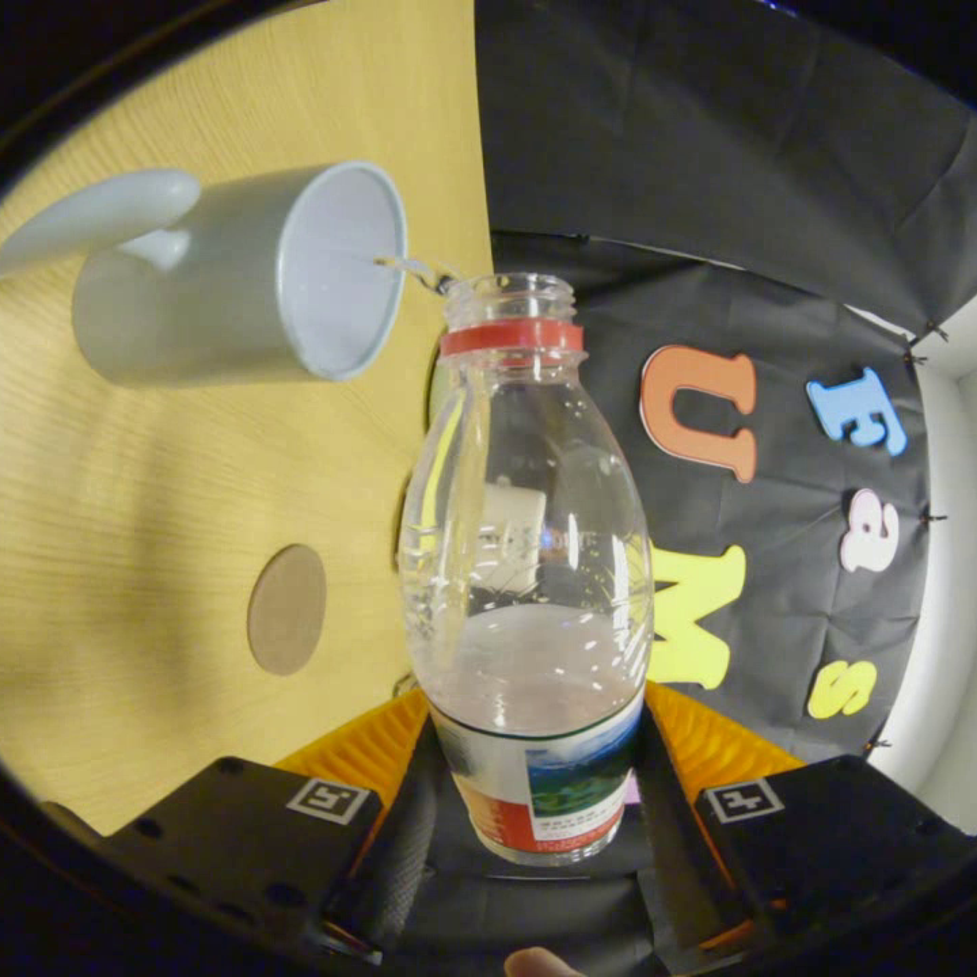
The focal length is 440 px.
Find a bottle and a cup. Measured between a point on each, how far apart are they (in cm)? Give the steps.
Bottle: at (527, 544), depth ≈ 9.1 cm
Cup: at (240, 278), depth ≈ 7.7 cm
Gap across the image ≈ 10.2 cm
Depth gap = 9.1 - 7.7 = 1.4 cm
Distance = √(gap across the image² + depth gap²) = √(10.2² + 1.4²) = 10.3 cm
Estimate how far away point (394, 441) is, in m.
0.462
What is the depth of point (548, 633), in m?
0.093
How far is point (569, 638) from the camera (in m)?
0.093
